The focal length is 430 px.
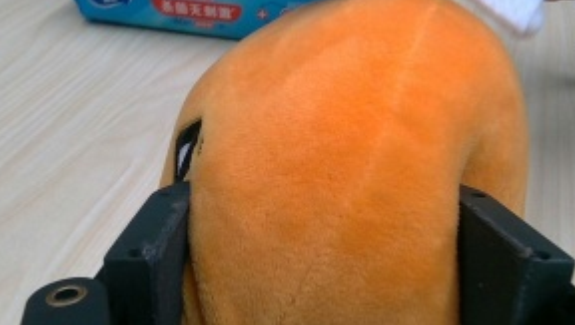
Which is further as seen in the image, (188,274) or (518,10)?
(518,10)

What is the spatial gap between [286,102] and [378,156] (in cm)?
2.0

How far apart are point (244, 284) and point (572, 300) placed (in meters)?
0.053

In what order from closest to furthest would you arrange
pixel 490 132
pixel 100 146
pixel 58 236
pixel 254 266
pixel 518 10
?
pixel 254 266 → pixel 490 132 → pixel 518 10 → pixel 58 236 → pixel 100 146

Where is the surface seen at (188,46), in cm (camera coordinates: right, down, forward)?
(-6.7, -7.8, 29.5)

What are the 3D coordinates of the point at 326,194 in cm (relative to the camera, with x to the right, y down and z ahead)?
(0.7, 0.6, 7.4)

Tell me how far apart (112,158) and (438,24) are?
171 millimetres

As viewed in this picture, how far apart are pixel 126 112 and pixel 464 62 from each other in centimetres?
19.3

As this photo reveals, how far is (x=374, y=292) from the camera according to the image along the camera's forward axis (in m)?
0.071

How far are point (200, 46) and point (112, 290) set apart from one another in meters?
0.251

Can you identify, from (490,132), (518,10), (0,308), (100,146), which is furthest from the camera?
(100,146)

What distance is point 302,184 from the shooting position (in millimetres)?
75

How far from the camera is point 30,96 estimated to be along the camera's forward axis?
253 millimetres

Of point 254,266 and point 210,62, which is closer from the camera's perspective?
point 254,266

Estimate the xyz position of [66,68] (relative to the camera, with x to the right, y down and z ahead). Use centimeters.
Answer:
(-14.1, -6.0, 27.4)

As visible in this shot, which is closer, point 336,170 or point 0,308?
point 336,170

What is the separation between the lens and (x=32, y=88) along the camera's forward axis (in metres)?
0.259

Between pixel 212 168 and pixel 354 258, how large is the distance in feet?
0.100

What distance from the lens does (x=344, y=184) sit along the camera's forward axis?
0.245 ft

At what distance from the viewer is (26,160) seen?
21.8 cm

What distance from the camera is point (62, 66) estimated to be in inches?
10.84

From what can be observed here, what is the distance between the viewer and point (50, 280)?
0.171 m

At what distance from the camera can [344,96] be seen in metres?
0.081
